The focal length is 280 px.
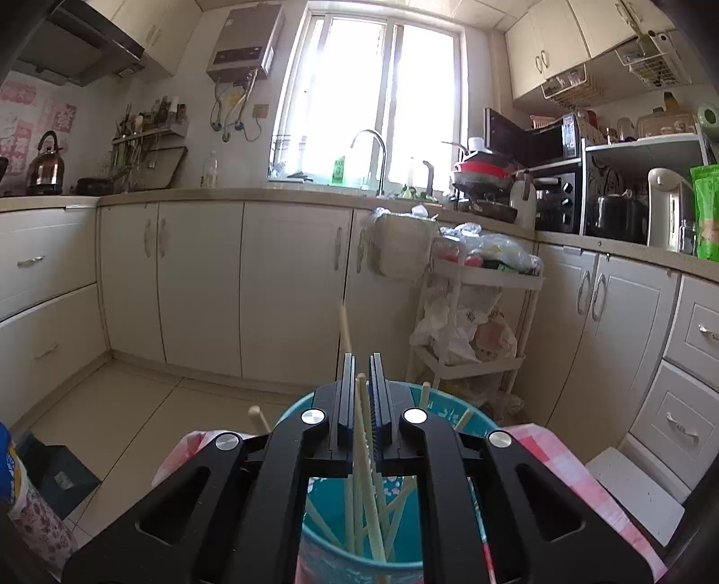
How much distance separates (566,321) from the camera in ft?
2.485

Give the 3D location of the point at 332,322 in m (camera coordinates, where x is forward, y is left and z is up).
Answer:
(0.966, 0.087, -0.107)

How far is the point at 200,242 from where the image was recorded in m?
0.861

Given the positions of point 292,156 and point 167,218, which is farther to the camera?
point 292,156

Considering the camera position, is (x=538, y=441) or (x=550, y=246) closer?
(x=538, y=441)

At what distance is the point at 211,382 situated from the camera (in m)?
1.008

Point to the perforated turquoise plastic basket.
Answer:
(330, 550)

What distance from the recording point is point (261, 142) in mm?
1272

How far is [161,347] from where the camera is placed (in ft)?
3.096

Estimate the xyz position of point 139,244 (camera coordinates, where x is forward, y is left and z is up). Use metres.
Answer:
(0.831, 0.863, 0.188)

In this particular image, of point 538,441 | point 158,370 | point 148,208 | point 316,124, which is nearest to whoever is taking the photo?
point 538,441

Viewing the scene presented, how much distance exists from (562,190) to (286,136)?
4.685ft

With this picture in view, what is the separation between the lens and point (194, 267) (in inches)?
34.62

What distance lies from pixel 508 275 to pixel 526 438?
0.492m

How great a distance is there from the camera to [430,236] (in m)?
0.761

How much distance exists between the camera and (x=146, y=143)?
1.058 metres

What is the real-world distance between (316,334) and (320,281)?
19.0cm

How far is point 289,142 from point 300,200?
0.741m
